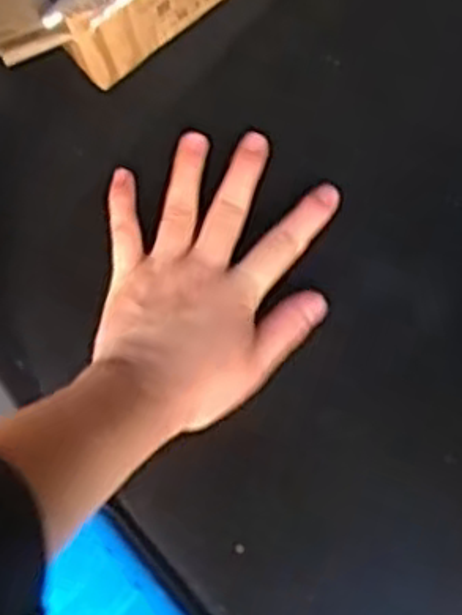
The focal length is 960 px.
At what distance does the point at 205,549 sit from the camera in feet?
1.789

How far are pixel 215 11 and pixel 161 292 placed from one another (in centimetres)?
17.5

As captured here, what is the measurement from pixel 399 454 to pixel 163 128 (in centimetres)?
23.4

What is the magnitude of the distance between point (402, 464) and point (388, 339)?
7.1 centimetres

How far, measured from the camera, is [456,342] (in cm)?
55.6

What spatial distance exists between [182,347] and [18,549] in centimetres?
16.0

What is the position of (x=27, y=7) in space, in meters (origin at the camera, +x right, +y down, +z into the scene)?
(-0.103, -0.152, 0.475)

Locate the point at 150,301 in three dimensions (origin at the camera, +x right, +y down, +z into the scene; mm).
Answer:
(-44, -3, 533)

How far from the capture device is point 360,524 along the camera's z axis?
1.819 feet

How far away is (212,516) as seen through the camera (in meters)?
0.546

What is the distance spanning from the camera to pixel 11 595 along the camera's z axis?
379 mm

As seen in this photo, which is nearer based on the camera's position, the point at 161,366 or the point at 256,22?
the point at 161,366

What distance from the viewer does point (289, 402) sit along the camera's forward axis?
1.811ft

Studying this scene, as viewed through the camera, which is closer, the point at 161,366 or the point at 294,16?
the point at 161,366

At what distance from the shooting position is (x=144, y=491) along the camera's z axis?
54.3cm

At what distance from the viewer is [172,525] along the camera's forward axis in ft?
1.787

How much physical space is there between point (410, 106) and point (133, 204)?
17.3 cm

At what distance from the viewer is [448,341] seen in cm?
55.6

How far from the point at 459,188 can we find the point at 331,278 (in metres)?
0.091

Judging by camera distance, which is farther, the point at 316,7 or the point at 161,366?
the point at 316,7

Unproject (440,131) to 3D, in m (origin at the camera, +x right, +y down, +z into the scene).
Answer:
(0.123, -0.103, 0.552)
